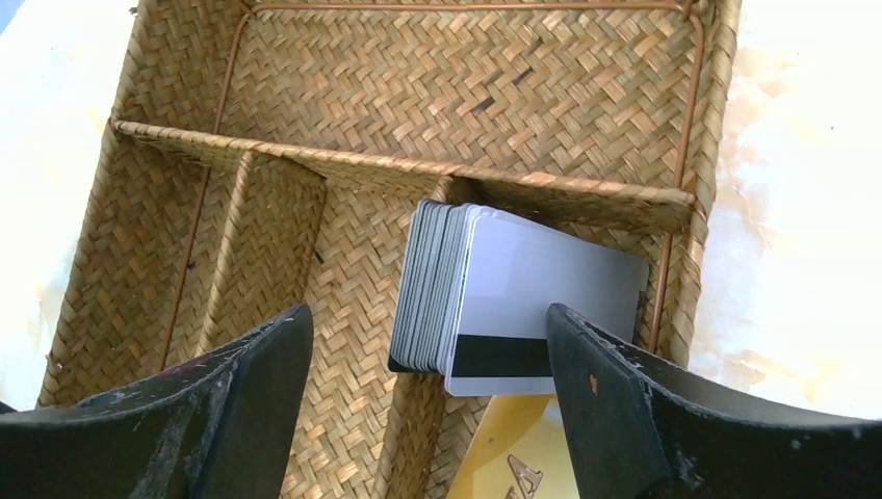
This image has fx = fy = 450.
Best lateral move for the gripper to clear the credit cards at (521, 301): left.
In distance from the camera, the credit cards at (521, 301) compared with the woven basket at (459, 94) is closer.
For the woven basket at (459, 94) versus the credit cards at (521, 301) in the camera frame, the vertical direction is up.
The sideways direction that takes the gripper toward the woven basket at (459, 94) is right.
